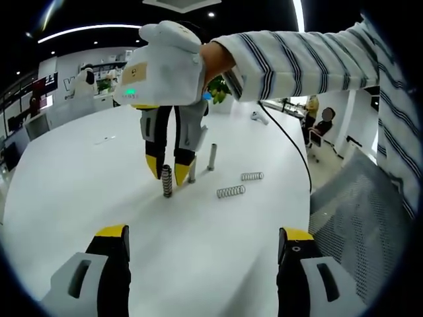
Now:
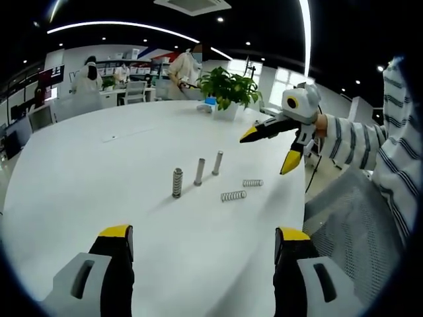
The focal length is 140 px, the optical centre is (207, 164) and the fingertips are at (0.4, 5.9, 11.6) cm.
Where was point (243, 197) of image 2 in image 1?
[241, 193]
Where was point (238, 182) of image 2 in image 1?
[235, 176]
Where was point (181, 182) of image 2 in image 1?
[171, 180]
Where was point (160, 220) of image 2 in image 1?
[152, 222]
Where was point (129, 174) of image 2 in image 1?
[120, 174]
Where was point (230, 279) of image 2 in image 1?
[238, 279]
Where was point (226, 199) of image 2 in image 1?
[223, 195]
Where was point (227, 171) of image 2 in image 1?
[223, 165]
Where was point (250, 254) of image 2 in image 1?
[256, 253]
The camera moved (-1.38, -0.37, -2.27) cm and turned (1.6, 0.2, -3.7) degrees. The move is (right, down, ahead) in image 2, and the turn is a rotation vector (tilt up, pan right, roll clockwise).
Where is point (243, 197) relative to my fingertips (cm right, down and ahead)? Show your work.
Same point in image 1: (241, 193)
Lens distortion: small
With the camera's turn undone = (241, 193) rotated by (-1.6, -0.2, 3.7) degrees = (239, 199)
Shift in x = 239 - 243 = -4 px, too small to triangulate
Estimated depth ≈ 27.4 cm
Right of the camera ≈ 7.3 cm
Down from the camera ≈ 6.9 cm
From the fingertips = (right, down, depth) - fingertips = (7.3, 6.9, 27.4) - (0.4, 5.9, 11.6) = (6.9, 1.0, 15.8) cm
Between the fingers? no
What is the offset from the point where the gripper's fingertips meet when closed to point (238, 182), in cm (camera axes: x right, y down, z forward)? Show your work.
Same point in image 1: (235, 176)
Lens distortion: small
With the camera's turn undone = (235, 176) rotated by (-1.6, -0.2, 3.7) degrees = (234, 182)
Shift in x = 234 - 238 = -4 px, too small to triangulate
Estimated depth ≈ 31.8 cm
Right of the camera ≈ 7.2 cm
Down from the camera ≈ 4.3 cm
From the fingertips = (right, down, depth) - fingertips = (7.2, 4.3, 31.8) - (0.4, 5.9, 11.6) = (6.8, -1.6, 20.2) cm
Between the fingers? no
